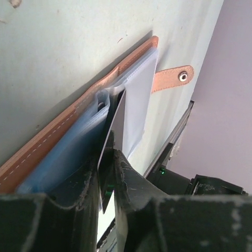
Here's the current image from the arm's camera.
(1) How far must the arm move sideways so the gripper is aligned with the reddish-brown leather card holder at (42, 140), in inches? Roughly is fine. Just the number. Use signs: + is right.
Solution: -1
